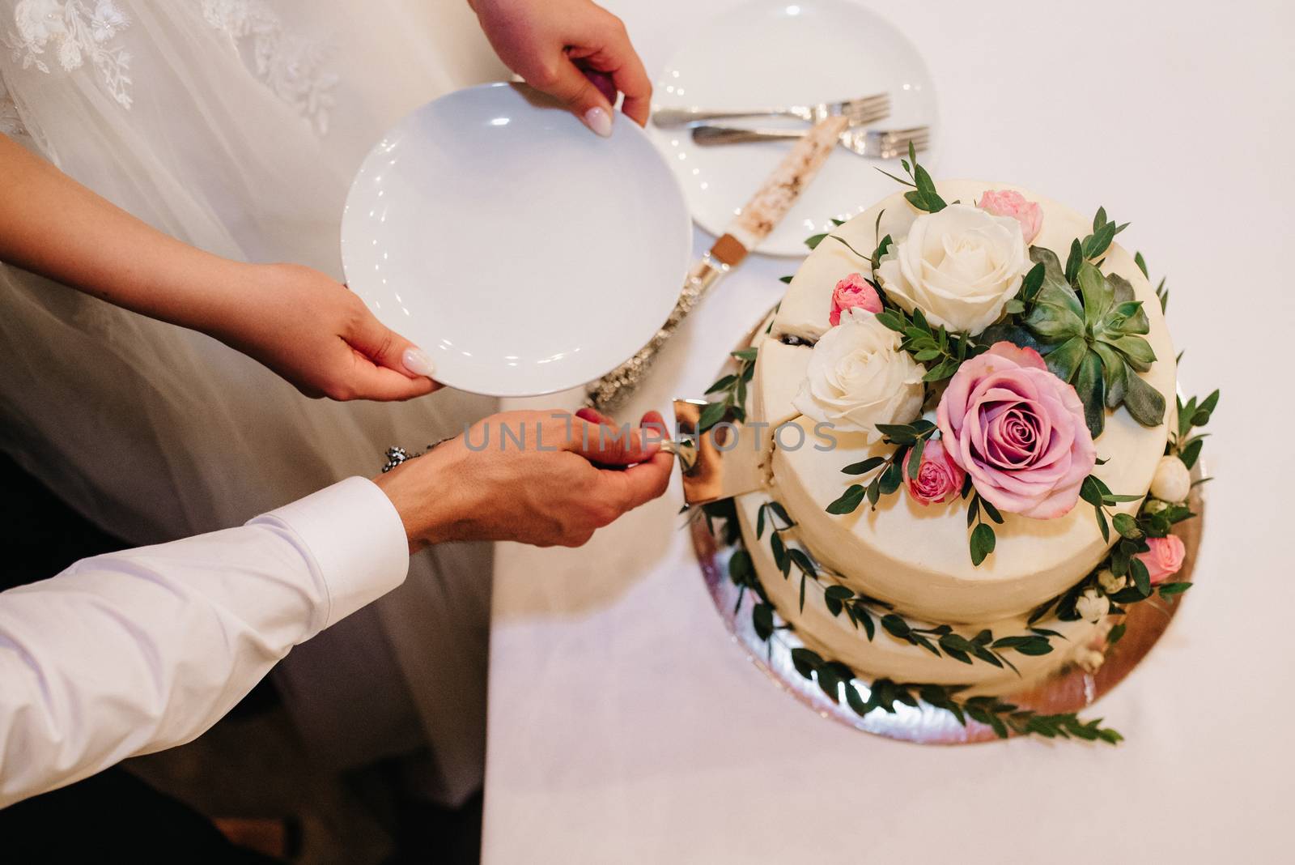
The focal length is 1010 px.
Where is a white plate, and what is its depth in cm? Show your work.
Location: (515, 240)
Edges: (347, 201), (681, 279)
Span in pixels = sqrt((681 - 347)**2 + (279 - 201)**2) = 343 px
Physical span ~ 21.0 cm
Depth = focal length * physical span / span in pixels = 1010 * 21.0 / 343 = 61.8 cm
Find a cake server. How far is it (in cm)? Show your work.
Location: (728, 253)
Edges: (596, 408), (842, 118)
Span in pixels = sqrt((842 - 596)**2 + (408 - 118)**2) = 380 px
Physical span ~ 25.1 cm
Depth = focal length * physical span / span in pixels = 1010 * 25.1 / 380 = 66.7 cm
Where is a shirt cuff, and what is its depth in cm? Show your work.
Location: (350, 542)
Edges: (320, 490), (381, 596)
Span in pixels = sqrt((381 - 320)**2 + (596 - 490)**2) = 122 px
Physical span ~ 6.2 cm
Depth = focal length * physical span / span in pixels = 1010 * 6.2 / 122 = 51.3 cm
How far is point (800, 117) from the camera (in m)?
0.686
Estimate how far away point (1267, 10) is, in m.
0.752
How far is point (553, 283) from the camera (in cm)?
61.9
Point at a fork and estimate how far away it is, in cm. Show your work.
Location: (800, 112)
Edges: (653, 119), (889, 106)
Span in pixels = sqrt((889 - 653)**2 + (119 - 106)**2) = 236 px
Physical span ~ 15.9 cm
Depth = focal length * physical span / span in pixels = 1010 * 15.9 / 236 = 68.0 cm
